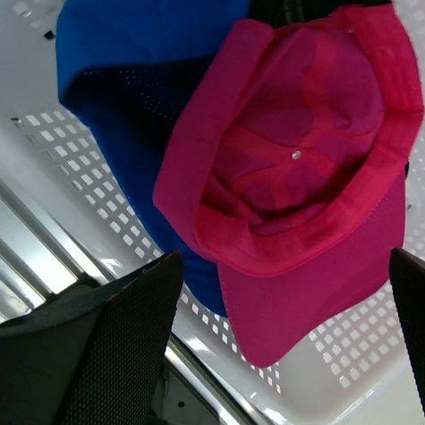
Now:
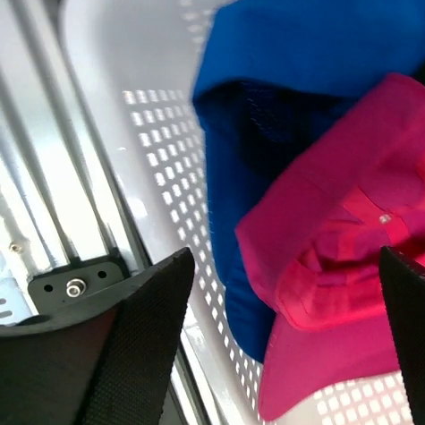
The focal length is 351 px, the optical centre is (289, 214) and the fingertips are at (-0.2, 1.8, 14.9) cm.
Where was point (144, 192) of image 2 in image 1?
[65, 201]
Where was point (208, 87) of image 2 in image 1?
[67, 84]
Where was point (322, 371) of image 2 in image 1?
[304, 313]
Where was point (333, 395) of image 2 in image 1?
[326, 332]
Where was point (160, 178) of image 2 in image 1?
[77, 184]
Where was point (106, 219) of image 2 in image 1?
[64, 249]
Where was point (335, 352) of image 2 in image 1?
[306, 290]
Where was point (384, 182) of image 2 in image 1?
[274, 120]
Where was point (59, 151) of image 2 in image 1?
out of view
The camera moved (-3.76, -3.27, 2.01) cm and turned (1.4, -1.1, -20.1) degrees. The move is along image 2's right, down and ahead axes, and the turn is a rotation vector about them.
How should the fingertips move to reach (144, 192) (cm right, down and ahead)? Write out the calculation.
Match in image 1: (65, 201)
Lens distortion: small
Corrected for the turn = (65, 201) rotated by (-1.4, 1.1, 20.1) degrees = (91, 136)
Parallax in y = 136 - 192 = -56 px
Pixels from centre = 136 - 214 = -78 px
Depth = (focal length * move down - pixels from centre * move ahead) / parallax = (351 * (-3.27) - (-78) * 2.01) / (-56) = (-1147.77 - (-156.78)) / (-56) = -990.99 / (-56) = 17.7 cm
Right of the camera = (x - centre x) * depth / focal length = (144 - 289) * 17.7 / 351 = -7.3 cm
Down from the camera = (y - centre y) * depth / focal length = (192 - 214) * 17.7 / 351 = -1.1 cm
From the fingertips = (right, down, depth) - fingertips = (-7.3, -1.1, 17.7) - (-0.2, 1.8, 14.9) = (-7.1, -2.9, 2.8) cm
Between the fingers? no
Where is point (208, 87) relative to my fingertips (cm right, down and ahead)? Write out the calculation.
Match in image 1: (67, 84)
Lens distortion: small
Corrected for the turn = (67, 84) rotated by (-1.4, 1.1, 20.1) degrees = (134, 29)
Parallax in x = 134 - 208 = -74 px
Pixels from centre = 134 - 289 = -155 px
Depth = (focal length * move right - pixels from centre * move ahead) / parallax = (351 * (-3.76) - (-155) * 2.01) / (-74) = (-1319.76 - (-311.55)) / (-74) = -1008.21 / (-74) = 13.6 cm
Right of the camera = (x - centre x) * depth / focal length = (208 - 289) * 13.6 / 351 = -3.1 cm
Down from the camera = (y - centre y) * depth / focal length = (87 - 214) * 13.6 / 351 = -4.9 cm
From the fingertips = (right, down, depth) - fingertips = (-3.1, -4.9, 13.6) - (-0.2, 1.8, 14.9) = (-2.9, -6.7, -1.3) cm
Between the fingers? no
